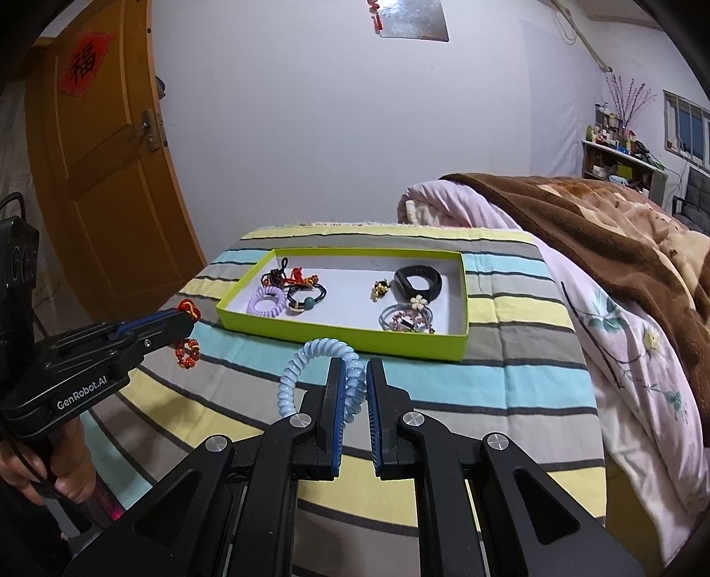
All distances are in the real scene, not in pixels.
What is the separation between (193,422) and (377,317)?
0.22 meters

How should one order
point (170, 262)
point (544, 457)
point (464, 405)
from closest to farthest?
1. point (544, 457)
2. point (464, 405)
3. point (170, 262)

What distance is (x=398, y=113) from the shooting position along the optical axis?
1136 mm

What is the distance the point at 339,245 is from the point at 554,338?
352 millimetres

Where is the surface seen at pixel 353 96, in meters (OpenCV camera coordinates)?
(0.003, -0.971, 1.054)

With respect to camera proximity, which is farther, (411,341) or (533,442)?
(411,341)

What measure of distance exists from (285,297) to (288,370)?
7.89 inches

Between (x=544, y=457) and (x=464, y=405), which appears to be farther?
(x=464, y=405)

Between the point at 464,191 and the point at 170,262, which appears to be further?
the point at 170,262

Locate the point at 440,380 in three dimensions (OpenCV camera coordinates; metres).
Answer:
(0.077, 0.072, 0.223)

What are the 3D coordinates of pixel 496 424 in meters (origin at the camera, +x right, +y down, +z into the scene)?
(0.114, 0.100, 0.177)

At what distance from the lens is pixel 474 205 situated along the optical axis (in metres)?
0.57

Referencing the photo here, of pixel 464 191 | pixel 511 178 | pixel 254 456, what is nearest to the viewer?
pixel 254 456

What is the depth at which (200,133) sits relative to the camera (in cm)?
101.3

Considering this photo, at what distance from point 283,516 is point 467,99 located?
1696 mm

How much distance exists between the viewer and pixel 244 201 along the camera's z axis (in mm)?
1268

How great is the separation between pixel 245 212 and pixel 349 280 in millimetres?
1169

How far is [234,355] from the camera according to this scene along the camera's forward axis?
0.918 feet

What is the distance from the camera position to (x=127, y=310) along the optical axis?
3.764 feet

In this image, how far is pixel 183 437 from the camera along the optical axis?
19.5 cm

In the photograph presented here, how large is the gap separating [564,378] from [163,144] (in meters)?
1.25

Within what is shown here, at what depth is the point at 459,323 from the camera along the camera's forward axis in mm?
268

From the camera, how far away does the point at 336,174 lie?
1.28 metres
